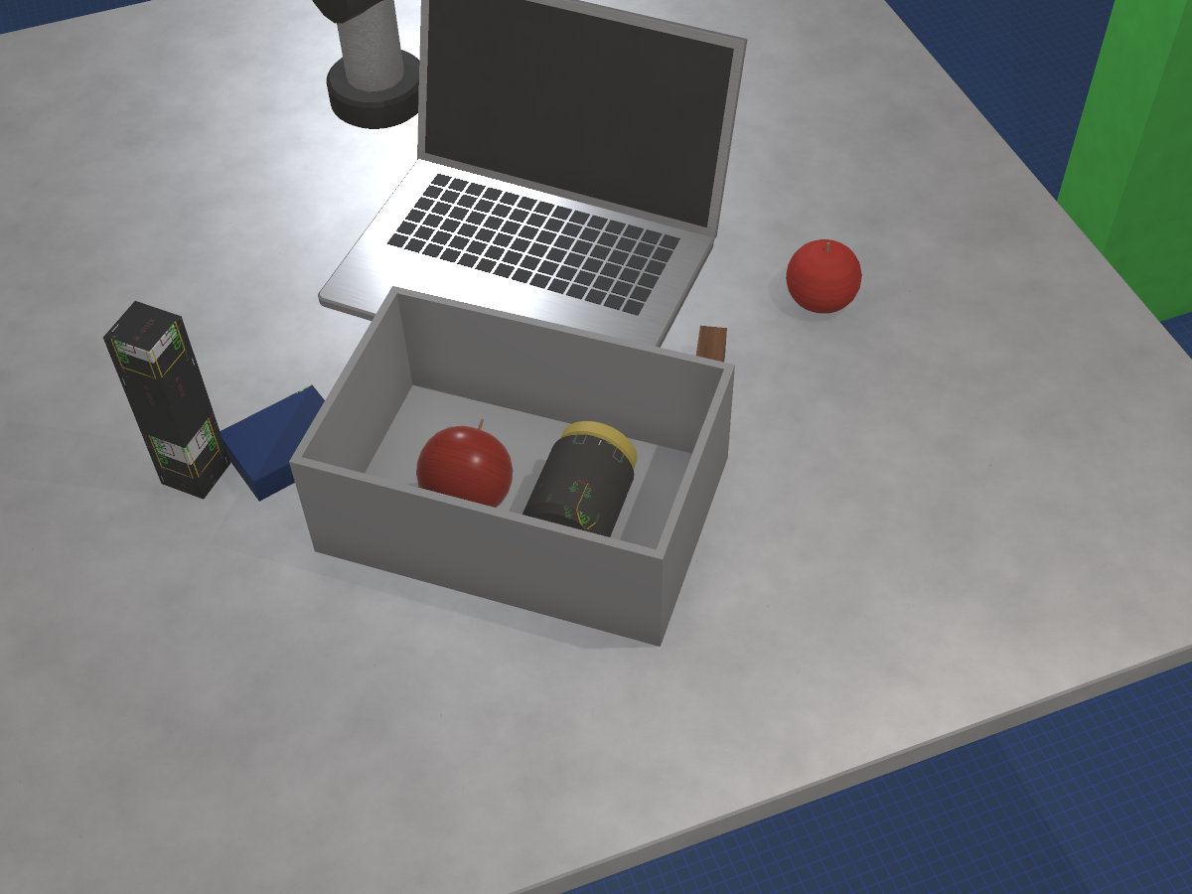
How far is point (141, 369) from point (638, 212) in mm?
531

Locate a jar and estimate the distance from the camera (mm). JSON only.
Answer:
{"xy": [585, 479], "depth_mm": 1195}

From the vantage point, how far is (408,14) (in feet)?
5.64

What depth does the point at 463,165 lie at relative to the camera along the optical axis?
1.52 meters

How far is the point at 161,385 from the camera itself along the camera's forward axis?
1.17 meters

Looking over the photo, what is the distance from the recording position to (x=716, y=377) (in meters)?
1.22

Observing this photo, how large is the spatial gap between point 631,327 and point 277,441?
1.109ft

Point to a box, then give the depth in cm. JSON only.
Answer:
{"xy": [271, 441], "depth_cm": 128.6}

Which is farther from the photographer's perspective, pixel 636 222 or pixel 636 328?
pixel 636 222

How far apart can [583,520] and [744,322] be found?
0.32 meters

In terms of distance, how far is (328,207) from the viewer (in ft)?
4.97

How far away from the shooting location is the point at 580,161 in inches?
57.85

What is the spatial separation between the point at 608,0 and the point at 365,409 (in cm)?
70.5

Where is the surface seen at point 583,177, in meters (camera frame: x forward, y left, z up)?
(1.477, 0.012, 0.266)

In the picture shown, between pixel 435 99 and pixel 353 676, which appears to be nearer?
pixel 353 676

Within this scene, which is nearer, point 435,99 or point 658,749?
point 658,749

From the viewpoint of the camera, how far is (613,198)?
147.7 centimetres

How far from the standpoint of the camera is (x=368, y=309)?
55.35 inches

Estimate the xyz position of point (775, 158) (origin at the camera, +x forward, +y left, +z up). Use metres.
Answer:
(1.548, -0.185, 0.298)
